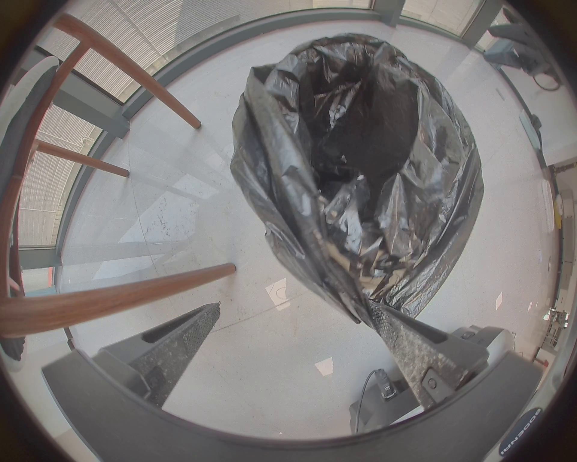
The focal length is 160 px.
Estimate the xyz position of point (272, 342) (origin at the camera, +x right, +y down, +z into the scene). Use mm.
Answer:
(-39, 281, 345)

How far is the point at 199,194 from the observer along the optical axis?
1.203 feet

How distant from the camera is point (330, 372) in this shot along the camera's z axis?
331 millimetres

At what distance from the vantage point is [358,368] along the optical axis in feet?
1.06

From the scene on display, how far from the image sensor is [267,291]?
34.7 cm

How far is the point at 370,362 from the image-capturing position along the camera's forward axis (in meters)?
0.32

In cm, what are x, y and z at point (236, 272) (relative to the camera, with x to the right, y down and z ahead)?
(-12.1, 9.7, 35.4)

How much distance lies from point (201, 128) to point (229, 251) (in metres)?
0.37

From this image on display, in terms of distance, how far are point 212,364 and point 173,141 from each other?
2.318ft

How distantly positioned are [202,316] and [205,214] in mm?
342

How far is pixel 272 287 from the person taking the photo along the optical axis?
0.35 meters

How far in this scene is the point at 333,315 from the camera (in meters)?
0.33

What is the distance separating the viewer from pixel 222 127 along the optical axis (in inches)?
14.45

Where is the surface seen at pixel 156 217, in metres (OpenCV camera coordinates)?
(-0.393, -0.040, 0.380)

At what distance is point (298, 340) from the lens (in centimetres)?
33.9

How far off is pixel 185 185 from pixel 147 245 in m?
0.23

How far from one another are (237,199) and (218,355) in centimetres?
44.3

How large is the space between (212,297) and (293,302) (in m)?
0.21
